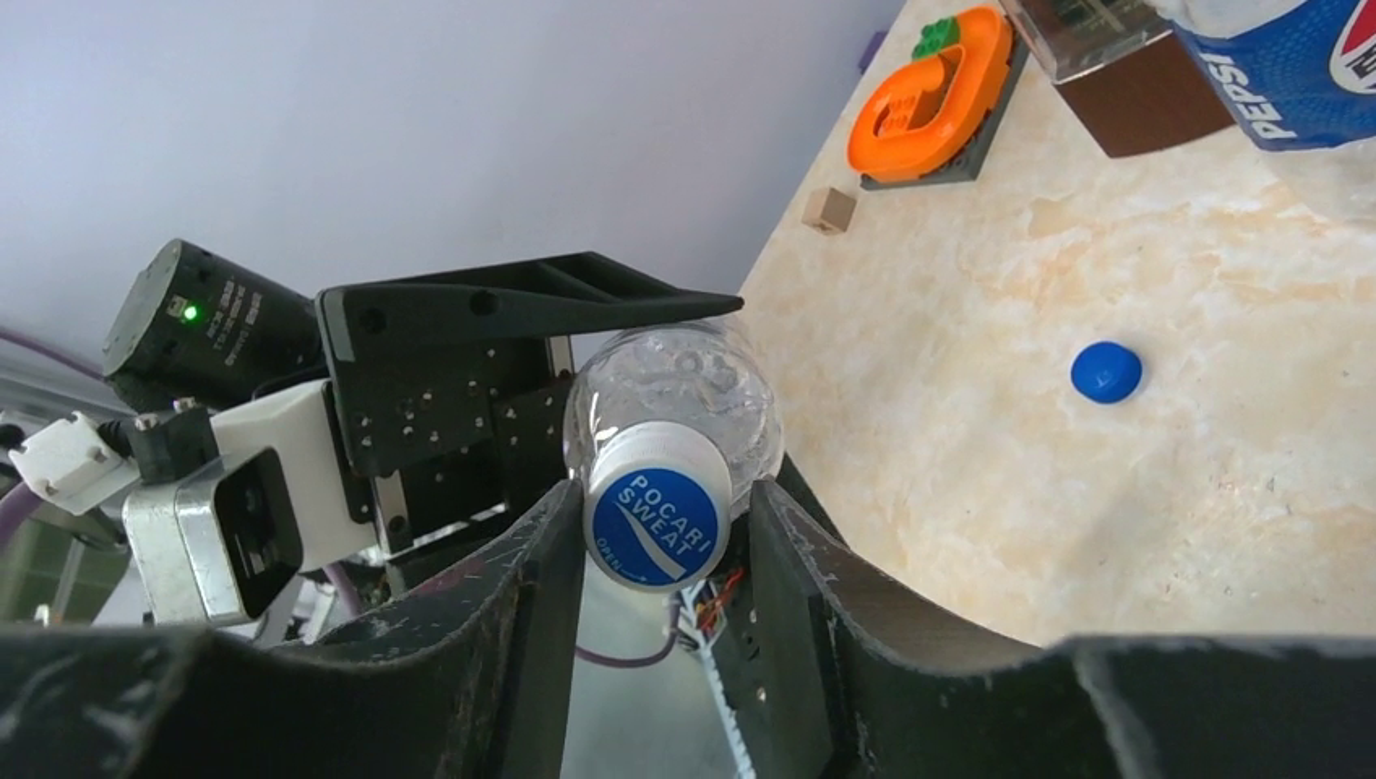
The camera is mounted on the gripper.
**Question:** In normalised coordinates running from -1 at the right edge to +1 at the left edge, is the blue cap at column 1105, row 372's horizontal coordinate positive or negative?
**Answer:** negative

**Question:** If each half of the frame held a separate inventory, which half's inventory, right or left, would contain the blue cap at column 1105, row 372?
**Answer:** right

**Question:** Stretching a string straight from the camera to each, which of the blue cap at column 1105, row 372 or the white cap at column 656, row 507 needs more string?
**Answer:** the blue cap

